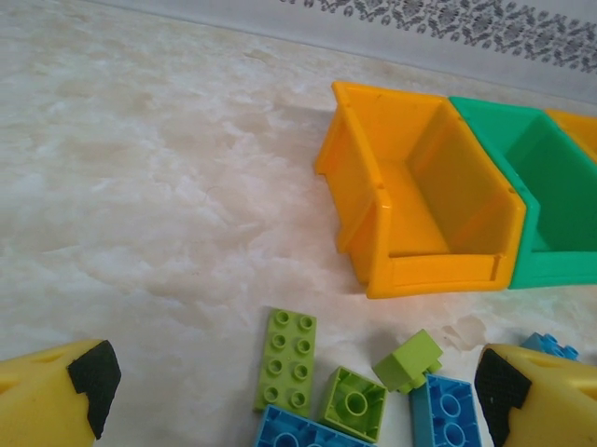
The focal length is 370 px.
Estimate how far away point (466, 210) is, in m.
0.307
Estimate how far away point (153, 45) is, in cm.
42.8
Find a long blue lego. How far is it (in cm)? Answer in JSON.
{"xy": [544, 344], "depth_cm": 26.4}
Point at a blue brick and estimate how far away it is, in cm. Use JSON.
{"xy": [442, 405], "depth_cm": 22.5}
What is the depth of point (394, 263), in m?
0.250
